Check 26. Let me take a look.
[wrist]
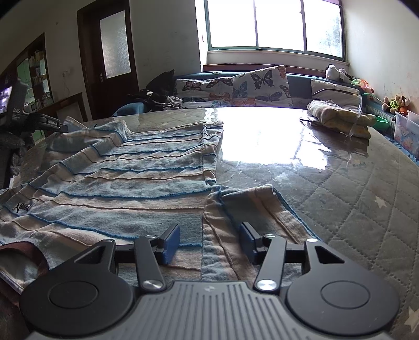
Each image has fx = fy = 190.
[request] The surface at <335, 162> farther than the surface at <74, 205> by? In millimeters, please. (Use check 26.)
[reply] 49
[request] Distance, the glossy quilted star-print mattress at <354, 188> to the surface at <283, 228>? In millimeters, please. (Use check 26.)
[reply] 134
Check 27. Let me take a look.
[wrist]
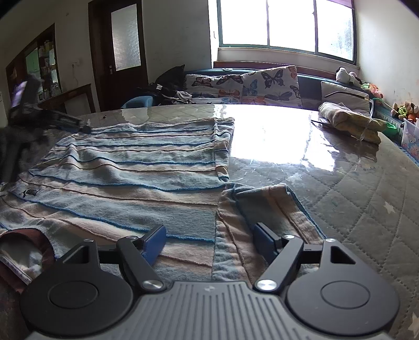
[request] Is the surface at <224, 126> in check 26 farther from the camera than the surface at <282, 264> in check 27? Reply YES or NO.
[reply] YES.
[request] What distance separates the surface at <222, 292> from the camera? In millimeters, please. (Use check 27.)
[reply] 53
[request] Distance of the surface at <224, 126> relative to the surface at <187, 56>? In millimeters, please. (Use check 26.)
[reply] 1901
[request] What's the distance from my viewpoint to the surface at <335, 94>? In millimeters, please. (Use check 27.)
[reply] 1516
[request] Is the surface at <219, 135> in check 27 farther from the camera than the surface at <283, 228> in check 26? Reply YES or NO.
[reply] YES.
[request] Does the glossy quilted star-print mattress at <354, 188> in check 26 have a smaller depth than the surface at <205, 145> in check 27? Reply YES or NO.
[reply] YES.
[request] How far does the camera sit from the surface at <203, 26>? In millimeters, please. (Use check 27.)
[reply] 1624
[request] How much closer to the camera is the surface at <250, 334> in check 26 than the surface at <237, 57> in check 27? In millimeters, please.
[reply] 2207
